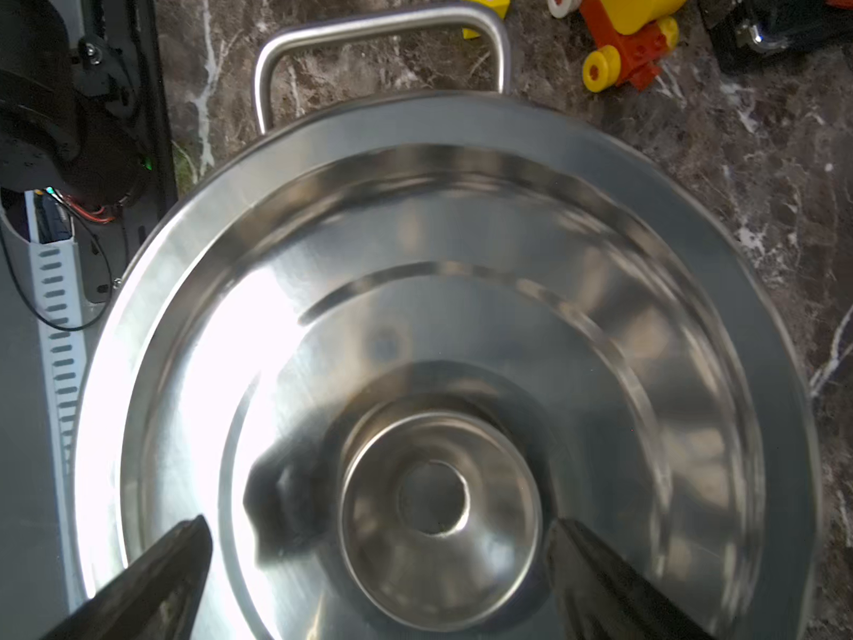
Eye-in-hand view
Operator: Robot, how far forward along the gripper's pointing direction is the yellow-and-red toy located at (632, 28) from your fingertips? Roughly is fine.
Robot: 0.25 meters
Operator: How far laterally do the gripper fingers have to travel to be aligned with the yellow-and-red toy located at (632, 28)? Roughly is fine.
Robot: 0.18 meters right
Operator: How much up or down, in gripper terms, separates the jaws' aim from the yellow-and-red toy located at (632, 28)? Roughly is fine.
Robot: 0.15 meters up
